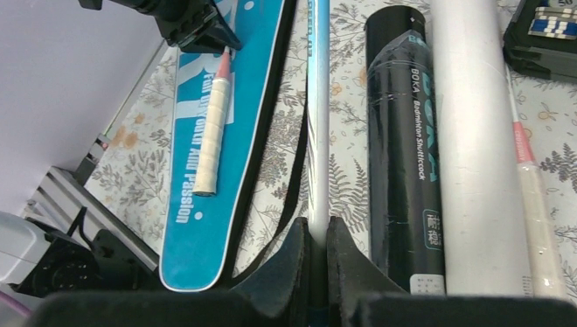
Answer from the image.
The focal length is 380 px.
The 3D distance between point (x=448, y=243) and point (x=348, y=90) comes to 231 mm.
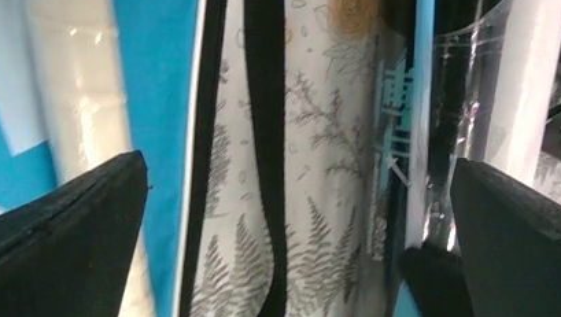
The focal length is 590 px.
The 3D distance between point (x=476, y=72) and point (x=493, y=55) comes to 13 mm.
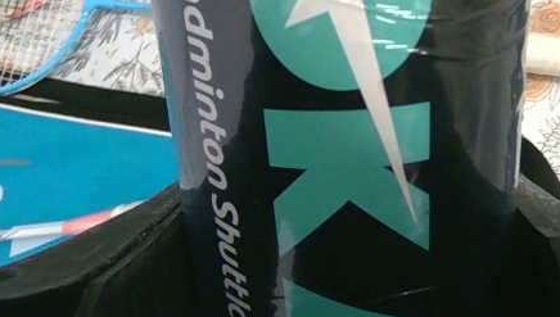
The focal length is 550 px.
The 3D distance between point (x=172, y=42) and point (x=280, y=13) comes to 20 mm.
